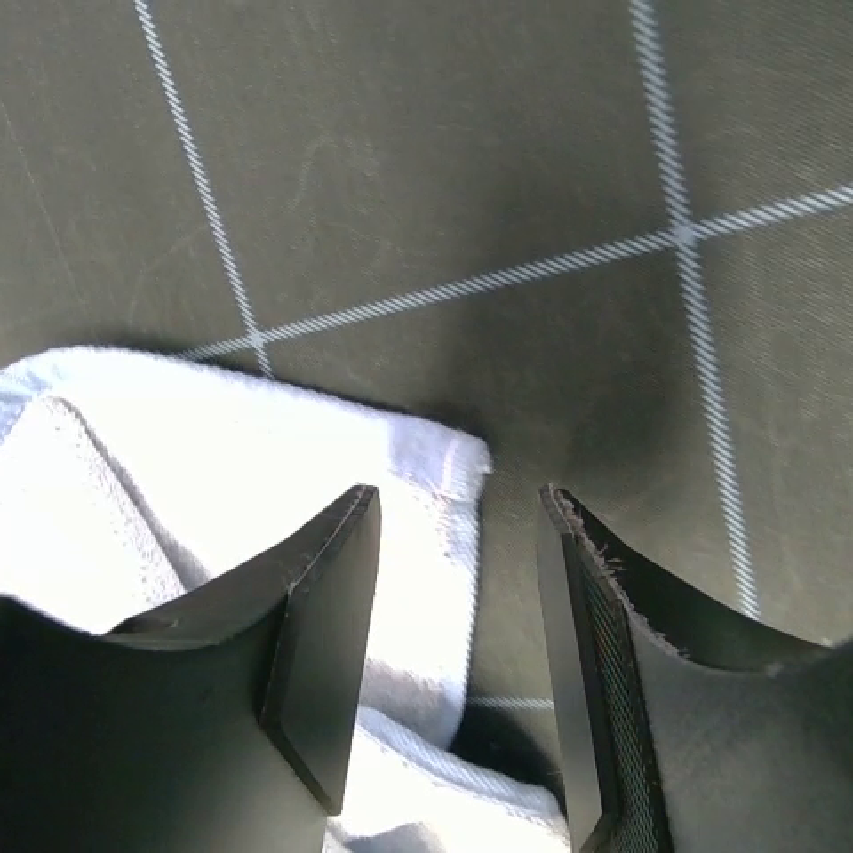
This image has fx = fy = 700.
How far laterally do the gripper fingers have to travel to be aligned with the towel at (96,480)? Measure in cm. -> left by 10
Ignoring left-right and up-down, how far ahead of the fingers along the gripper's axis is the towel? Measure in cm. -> 3
